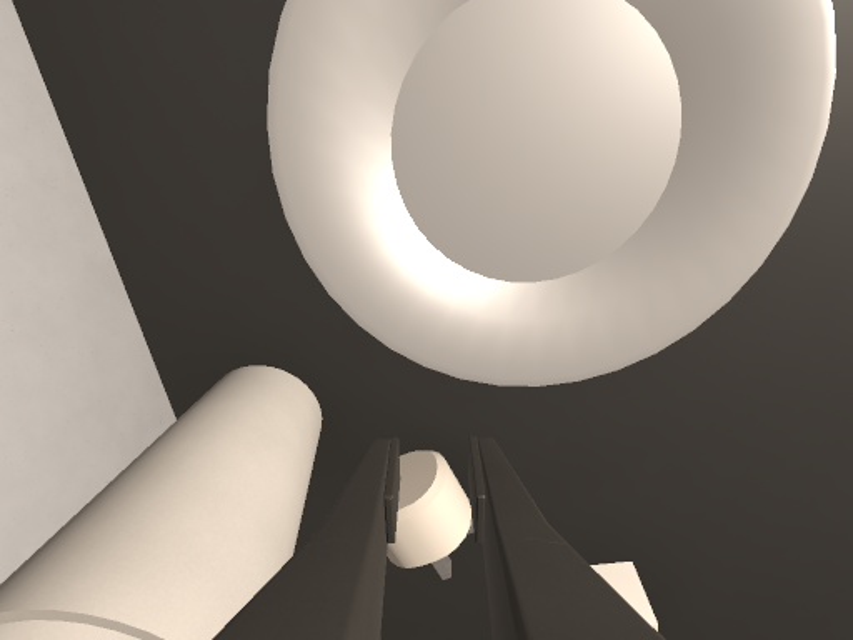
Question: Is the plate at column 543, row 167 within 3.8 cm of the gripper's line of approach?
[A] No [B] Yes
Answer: A

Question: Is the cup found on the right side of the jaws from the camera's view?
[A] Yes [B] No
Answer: B

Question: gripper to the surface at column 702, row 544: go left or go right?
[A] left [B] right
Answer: B

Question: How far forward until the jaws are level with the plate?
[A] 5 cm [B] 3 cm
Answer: A

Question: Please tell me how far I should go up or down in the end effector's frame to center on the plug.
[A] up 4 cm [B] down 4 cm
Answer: B

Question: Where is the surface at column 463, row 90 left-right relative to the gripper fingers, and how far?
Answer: Right 1 cm

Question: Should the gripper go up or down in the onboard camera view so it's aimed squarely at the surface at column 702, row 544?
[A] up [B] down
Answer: B

